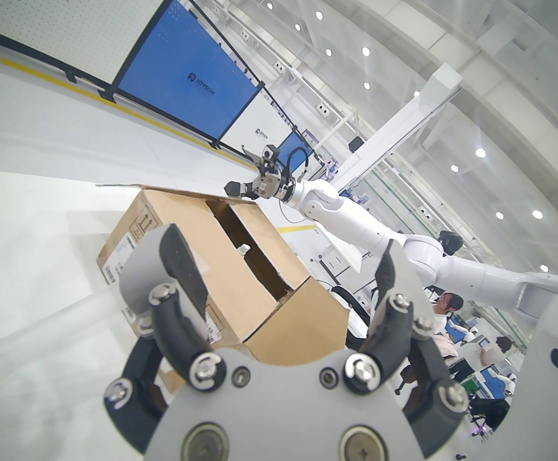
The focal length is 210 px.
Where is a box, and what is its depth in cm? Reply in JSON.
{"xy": [266, 306], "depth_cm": 30.0}
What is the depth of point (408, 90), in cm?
447.3
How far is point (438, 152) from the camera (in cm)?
521.5
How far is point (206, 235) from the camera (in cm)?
30.5
